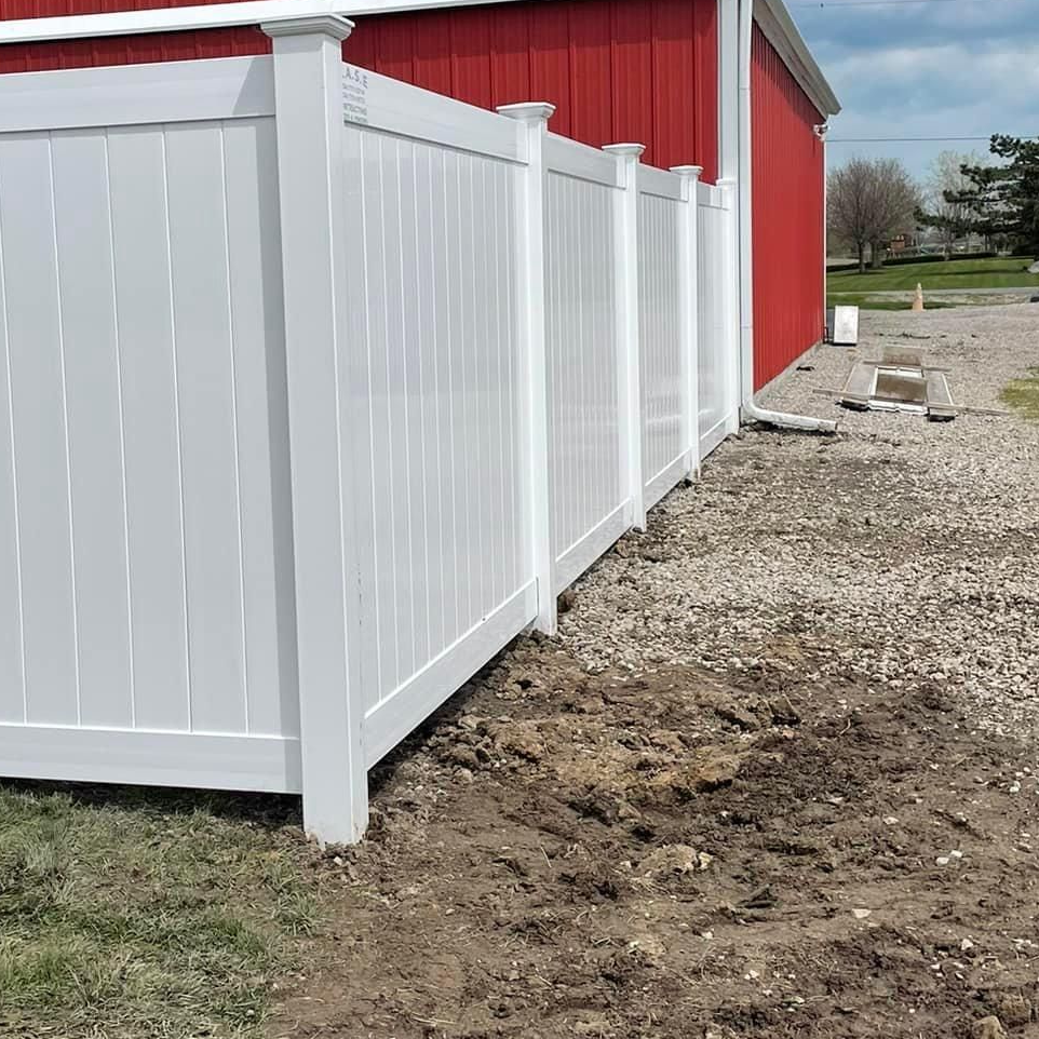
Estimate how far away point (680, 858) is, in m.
3.94
